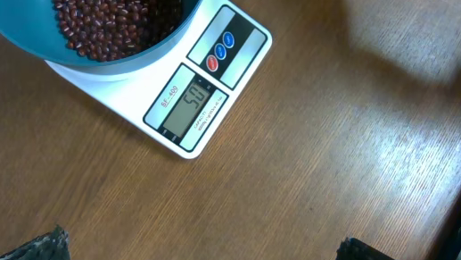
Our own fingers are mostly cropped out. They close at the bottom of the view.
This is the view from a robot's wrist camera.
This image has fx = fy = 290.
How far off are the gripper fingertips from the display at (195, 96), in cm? ~20.0 centimetres
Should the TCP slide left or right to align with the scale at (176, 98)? Left
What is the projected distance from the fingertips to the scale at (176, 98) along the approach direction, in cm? ~19.6 centimetres
